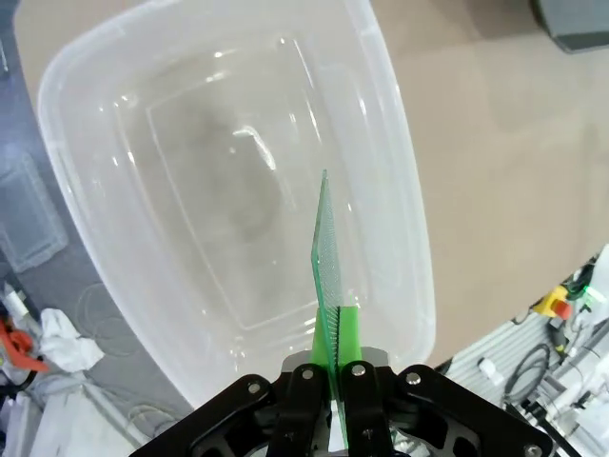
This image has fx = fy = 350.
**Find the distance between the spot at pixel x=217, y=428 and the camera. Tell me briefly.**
The camera is 0.113 metres from the spot at pixel x=217, y=428.

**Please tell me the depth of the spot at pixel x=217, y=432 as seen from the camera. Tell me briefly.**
The depth is 0.113 metres.

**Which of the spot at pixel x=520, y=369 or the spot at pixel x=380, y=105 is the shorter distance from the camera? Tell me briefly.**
The spot at pixel x=380, y=105.

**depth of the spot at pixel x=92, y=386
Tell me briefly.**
1.366 metres from the camera.

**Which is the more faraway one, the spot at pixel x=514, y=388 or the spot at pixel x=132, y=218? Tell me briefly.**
I think the spot at pixel x=514, y=388.

